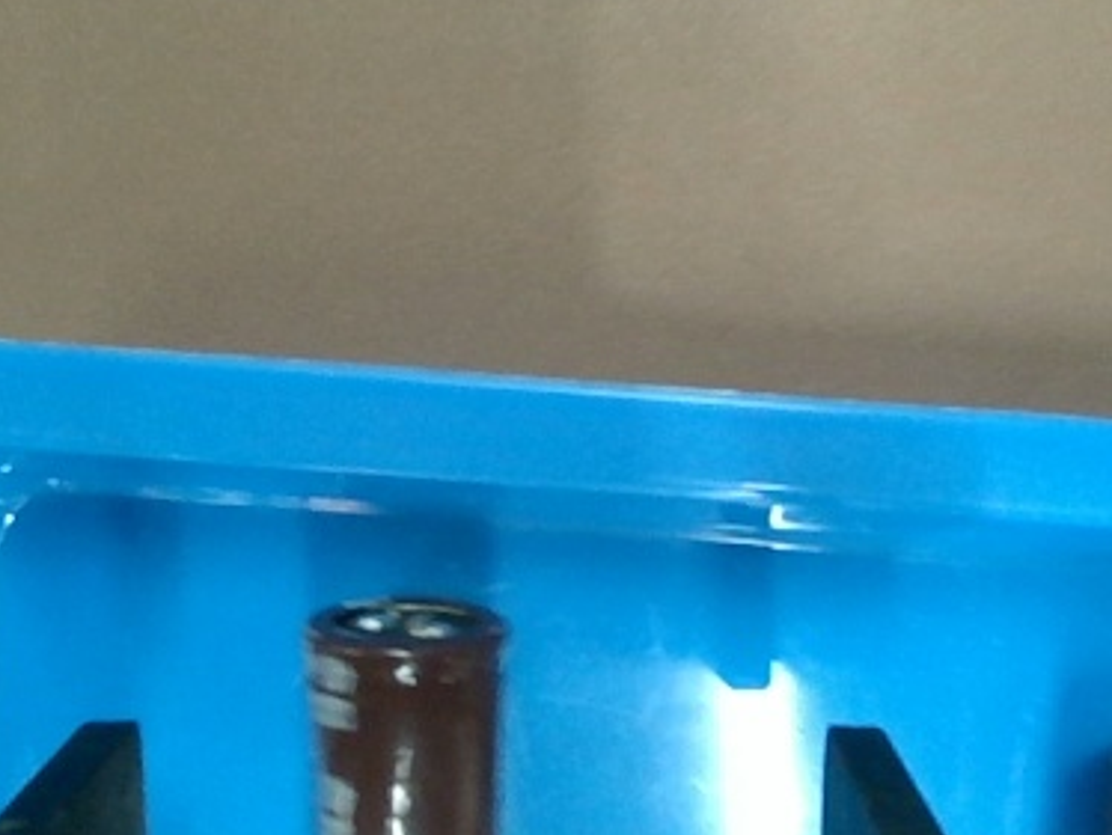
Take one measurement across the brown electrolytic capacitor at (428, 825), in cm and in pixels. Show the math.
Physical size ≈ 2.3 cm
Edges: (318, 825), (493, 826)
Size in pixels = sqrt((493 - 318)^2 + (826 - 825)^2) = 175 px
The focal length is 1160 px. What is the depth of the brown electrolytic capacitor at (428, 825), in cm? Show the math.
Depth = focal length * physical size / size in pixels = 1160 * 2.3 / 175 = 15.2 cm
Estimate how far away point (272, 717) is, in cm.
18.2
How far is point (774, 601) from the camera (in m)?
0.181
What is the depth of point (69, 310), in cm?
18.4
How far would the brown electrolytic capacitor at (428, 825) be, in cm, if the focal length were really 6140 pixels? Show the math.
Depth = focal length * physical size / size in pixels = 6140 * 2.3 / 175 = 80.7 cm
